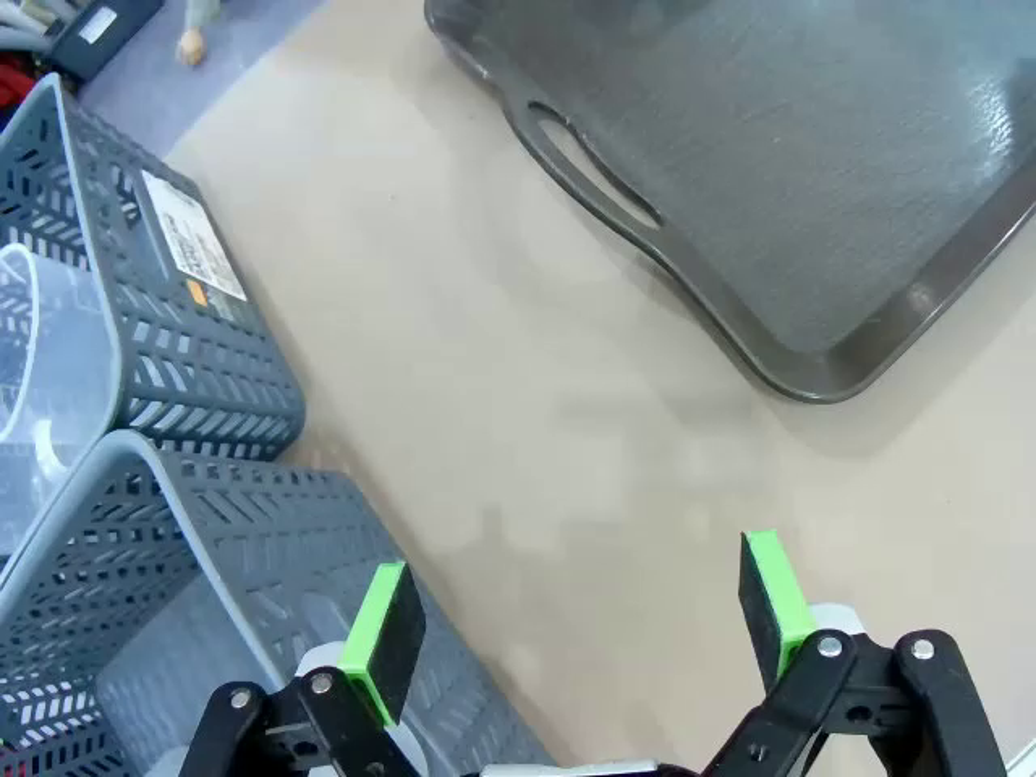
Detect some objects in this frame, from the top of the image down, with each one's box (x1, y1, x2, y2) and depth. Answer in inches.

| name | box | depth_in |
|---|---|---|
| dark gray serving tray | [426, 0, 1036, 401] | 9.0 |
| gray plastic basket | [0, 76, 304, 460] | 8.0 |
| clear plastic cup | [0, 244, 112, 557] | 7.6 |
| gray plastic basket | [0, 431, 549, 777] | 9.9 |

